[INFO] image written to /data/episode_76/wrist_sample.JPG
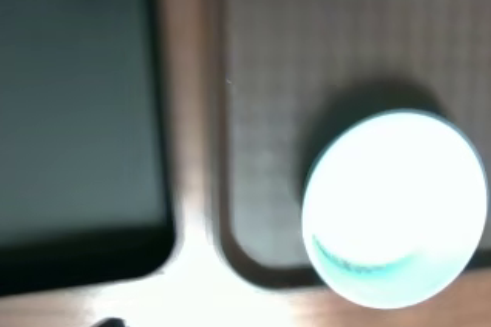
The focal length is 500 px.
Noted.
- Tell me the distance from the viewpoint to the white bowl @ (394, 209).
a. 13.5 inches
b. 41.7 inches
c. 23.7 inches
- a
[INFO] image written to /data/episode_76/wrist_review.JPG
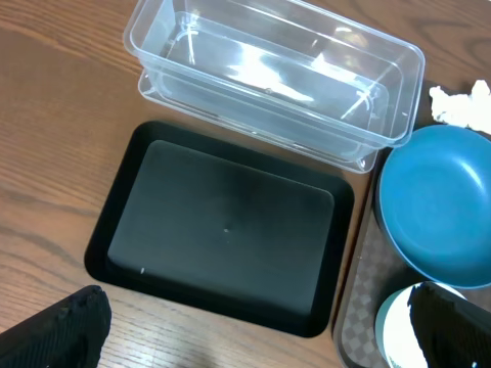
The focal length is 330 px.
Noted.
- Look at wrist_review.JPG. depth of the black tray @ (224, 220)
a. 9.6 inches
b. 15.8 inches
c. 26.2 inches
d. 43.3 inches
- b
